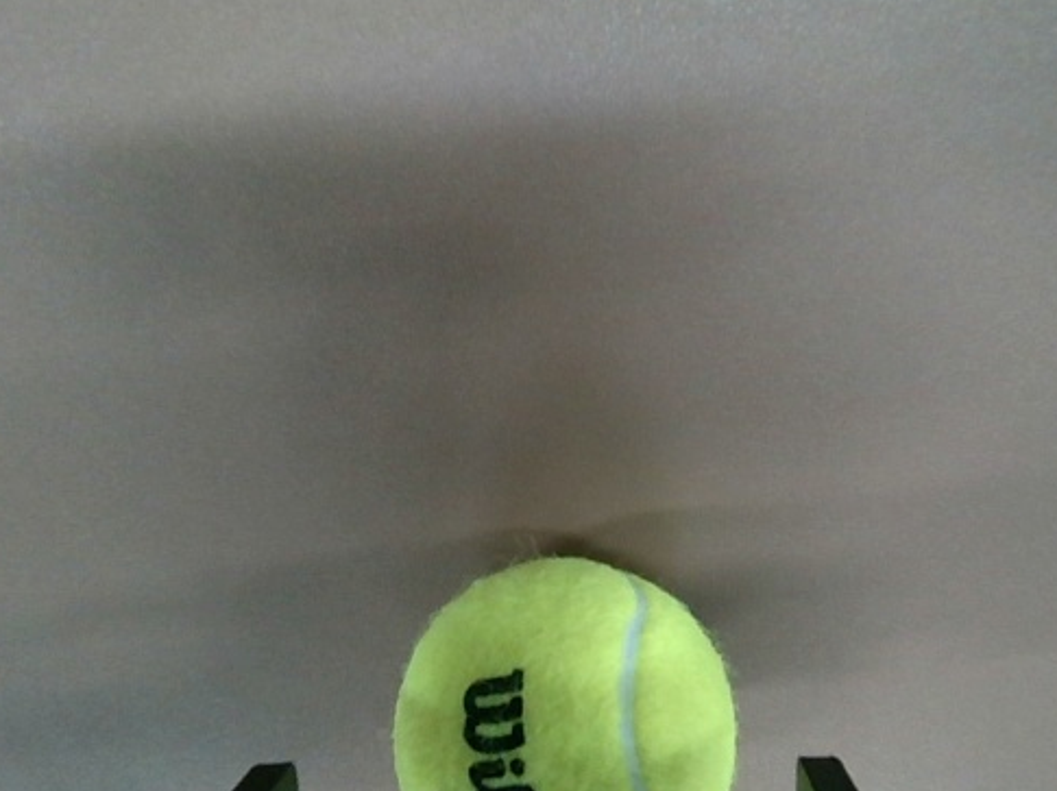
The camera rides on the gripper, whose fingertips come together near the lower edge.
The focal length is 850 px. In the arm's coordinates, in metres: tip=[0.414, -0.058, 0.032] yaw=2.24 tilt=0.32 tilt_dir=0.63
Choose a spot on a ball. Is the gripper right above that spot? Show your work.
Ball: pixel (563, 731)
Where the gripper would land: (548, 774)
Gap right in the picture ≈ 0.004 m
Gap up in the picture ≈ 0.026 m
Picture right, in the arm's axes = (cos(yaw), sin(yaw)) = (cos(2.24), sin(2.24)) = (-0.620, 0.784)
Picture up, in the arm's axes = (-sin(yaw), cos(yaw)) = (-0.784, -0.620)
Move = gap right * picture right + gap up * picture up = 0.004 * (-0.620, 0.784) + 0.026 * (-0.784, -0.620) = (-0.023, -0.013) m
Target = tip + move = (0.414, -0.058) + (-0.023, -0.013) = (0.391, -0.071) m
Length of the move = sqrt((-0.023)^2 + (-0.013)^2) = 0.026 m
Lined up (within 0.02 m)? 0.026 >= 0.02, so no
